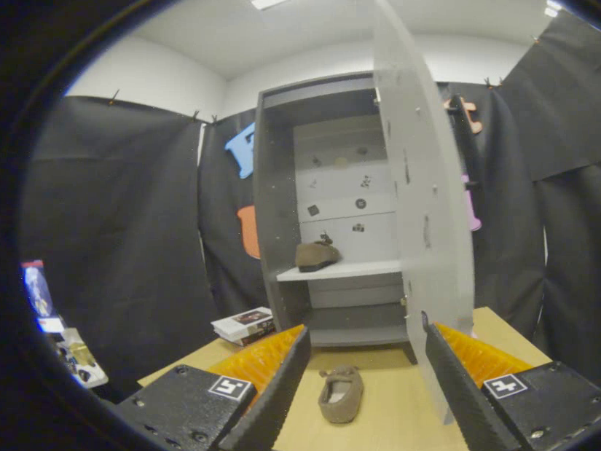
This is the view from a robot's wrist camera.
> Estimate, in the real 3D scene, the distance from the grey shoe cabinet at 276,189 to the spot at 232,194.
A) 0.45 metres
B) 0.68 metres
B
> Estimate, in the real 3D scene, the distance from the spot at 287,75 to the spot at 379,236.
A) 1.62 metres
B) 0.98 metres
A
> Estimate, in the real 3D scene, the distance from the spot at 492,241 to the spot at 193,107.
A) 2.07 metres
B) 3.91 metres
A
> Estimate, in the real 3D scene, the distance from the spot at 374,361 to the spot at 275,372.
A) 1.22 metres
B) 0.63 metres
B
